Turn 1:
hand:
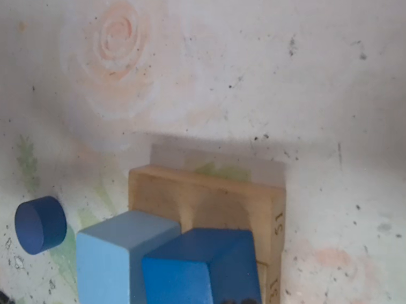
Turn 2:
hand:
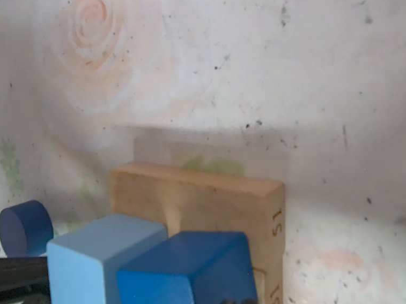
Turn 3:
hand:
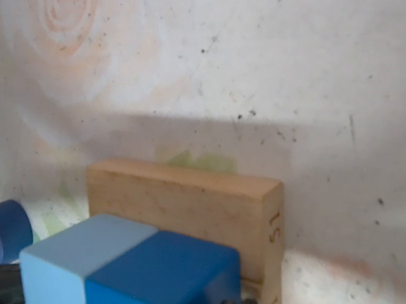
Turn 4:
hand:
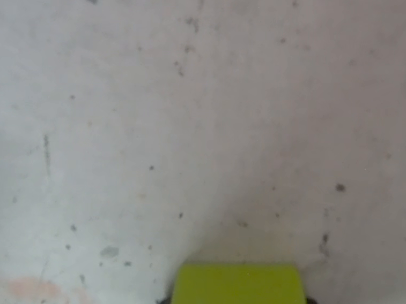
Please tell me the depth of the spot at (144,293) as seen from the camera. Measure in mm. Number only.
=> 100
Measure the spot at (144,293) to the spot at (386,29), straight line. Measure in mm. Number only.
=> 84
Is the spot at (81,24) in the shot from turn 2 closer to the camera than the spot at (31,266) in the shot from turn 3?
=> no
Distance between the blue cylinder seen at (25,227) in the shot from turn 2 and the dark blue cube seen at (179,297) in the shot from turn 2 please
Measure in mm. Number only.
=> 136
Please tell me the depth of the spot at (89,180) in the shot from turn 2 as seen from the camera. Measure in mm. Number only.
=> 191
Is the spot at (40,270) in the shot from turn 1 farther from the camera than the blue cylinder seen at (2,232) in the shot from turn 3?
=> yes
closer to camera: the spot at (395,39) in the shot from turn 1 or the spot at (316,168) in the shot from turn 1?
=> spot at (395,39) in the shot from turn 1
